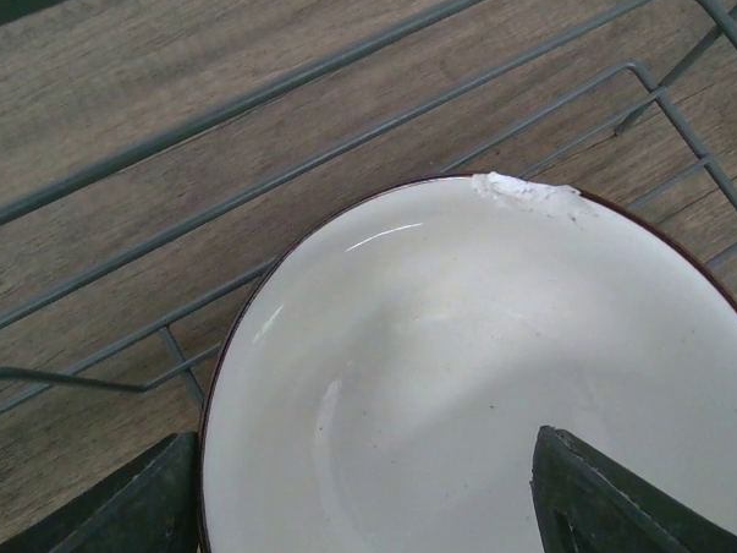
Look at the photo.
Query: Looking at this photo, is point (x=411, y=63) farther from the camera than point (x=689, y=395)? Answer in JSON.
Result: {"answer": true}
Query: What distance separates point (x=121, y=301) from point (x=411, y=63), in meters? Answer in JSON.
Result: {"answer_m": 0.144}
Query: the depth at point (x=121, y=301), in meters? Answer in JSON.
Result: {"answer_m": 0.165}
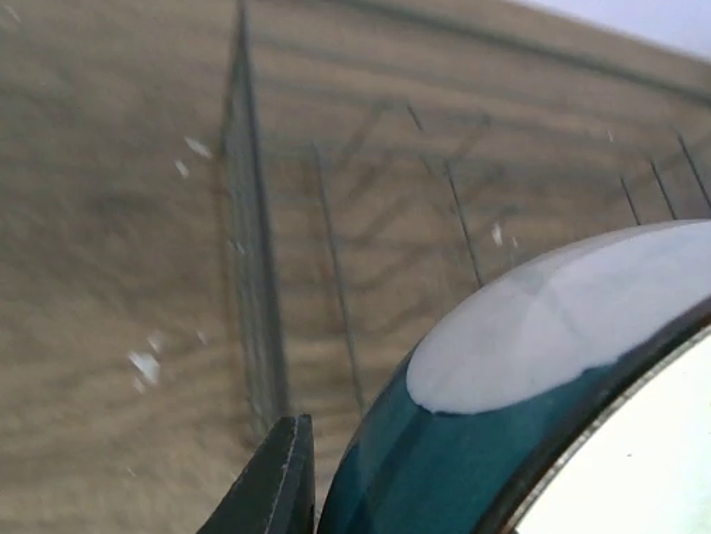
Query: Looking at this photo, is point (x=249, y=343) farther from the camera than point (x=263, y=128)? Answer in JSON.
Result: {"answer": false}
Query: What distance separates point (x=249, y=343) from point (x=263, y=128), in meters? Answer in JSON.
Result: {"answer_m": 0.149}
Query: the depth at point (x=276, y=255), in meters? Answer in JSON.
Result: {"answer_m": 0.339}
